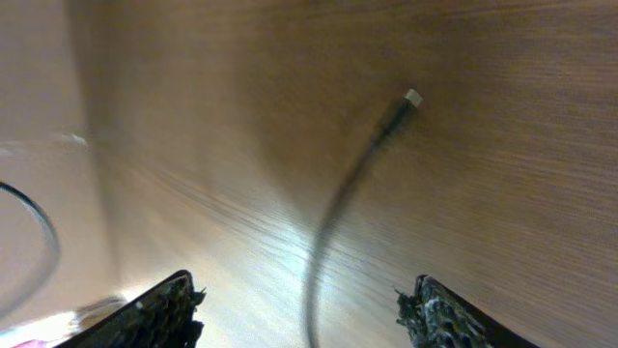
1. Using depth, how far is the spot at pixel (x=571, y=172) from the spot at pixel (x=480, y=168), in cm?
Roughly 3.1 centimeters
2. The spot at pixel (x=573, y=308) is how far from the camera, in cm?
Roughly 12.4 centimeters
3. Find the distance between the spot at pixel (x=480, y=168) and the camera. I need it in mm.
Roughly 139 millimeters
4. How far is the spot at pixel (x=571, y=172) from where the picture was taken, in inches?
Roughly 4.6 inches
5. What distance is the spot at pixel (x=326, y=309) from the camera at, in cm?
Roughly 22.7 centimeters
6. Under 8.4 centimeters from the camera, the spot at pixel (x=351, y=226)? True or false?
False
